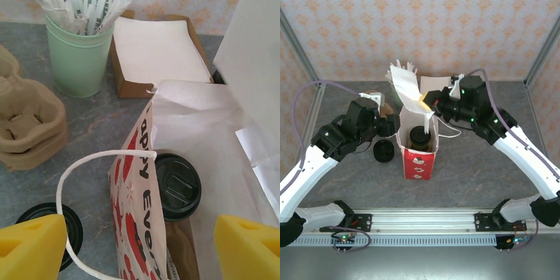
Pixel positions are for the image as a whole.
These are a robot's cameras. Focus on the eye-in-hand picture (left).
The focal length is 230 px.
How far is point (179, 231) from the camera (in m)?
0.36
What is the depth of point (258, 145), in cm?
23.0
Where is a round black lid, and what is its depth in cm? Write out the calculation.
Position in the image: (178, 185)
Edges: (174, 154), (185, 218)
Apparent size = sqrt((185 - 174)^2 + (218 - 154)^2) = 65 px
Physical size ≈ 8.3 cm
Depth = focal length * physical size / apparent size = 230 * 8.3 / 65 = 29.4 cm
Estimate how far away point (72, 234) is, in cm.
31.2
